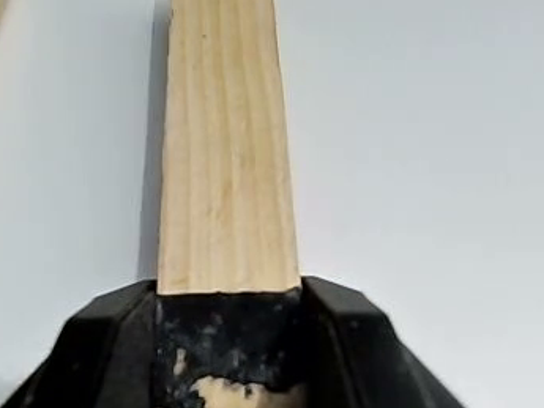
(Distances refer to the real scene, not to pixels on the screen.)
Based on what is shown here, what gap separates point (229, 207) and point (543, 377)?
76mm

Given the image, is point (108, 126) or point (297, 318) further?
point (108, 126)

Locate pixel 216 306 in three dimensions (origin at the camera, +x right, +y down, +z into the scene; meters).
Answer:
(-0.010, 0.019, 0.086)

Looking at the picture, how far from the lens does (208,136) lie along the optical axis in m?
0.108

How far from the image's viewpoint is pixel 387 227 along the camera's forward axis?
123mm

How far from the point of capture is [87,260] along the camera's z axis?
0.117 metres

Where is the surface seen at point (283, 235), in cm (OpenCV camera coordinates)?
(0.2, 0.6, 9.4)

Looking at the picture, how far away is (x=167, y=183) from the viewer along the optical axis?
102 millimetres

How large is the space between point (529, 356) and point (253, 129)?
0.078 metres

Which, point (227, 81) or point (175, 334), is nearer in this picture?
point (175, 334)

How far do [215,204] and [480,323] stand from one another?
0.065 m

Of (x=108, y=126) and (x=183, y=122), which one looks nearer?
(x=183, y=122)

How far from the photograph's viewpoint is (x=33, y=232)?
12.1cm

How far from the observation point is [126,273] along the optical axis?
0.117 m

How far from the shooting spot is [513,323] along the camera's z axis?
0.354 feet

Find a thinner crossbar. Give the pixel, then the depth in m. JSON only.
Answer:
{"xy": [223, 95], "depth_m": 0.114}

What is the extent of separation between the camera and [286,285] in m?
0.088
